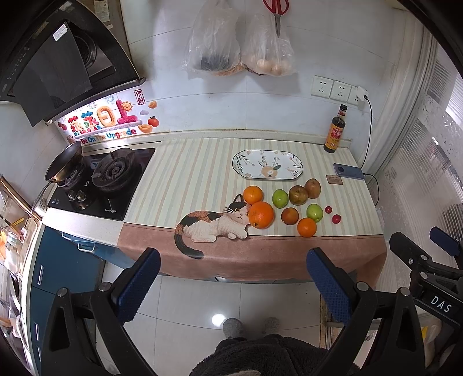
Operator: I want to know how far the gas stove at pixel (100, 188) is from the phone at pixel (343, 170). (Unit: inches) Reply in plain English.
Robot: The estimated distance from the phone at pixel (343, 170) to the gas stove at pixel (100, 188) is 43.3 in.
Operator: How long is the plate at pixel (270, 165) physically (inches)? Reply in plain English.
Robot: The actual length of the plate at pixel (270, 165) is close to 10.9 in.
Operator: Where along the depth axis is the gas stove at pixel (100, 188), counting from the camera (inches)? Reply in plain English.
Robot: The camera is separated from the gas stove at pixel (100, 188) by 25.8 in.
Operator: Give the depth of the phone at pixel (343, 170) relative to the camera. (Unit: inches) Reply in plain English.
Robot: From the lens, the phone at pixel (343, 170) is about 26.2 in away.
